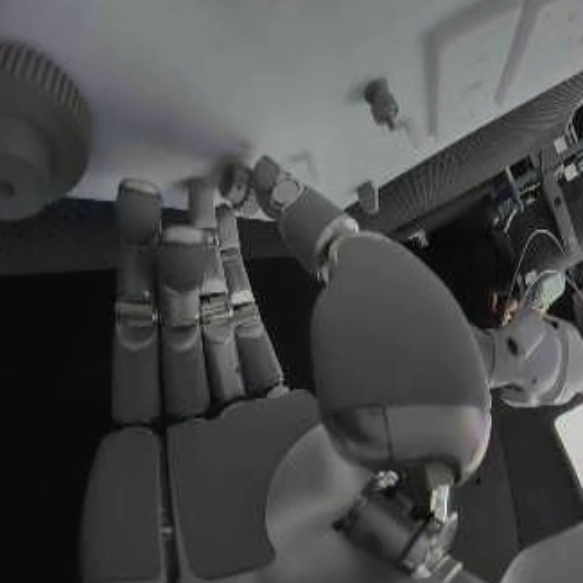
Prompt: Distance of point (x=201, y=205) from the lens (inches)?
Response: about 4 in

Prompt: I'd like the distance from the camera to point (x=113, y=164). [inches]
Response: about 3 in

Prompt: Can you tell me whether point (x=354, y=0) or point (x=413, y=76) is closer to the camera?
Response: point (x=354, y=0)

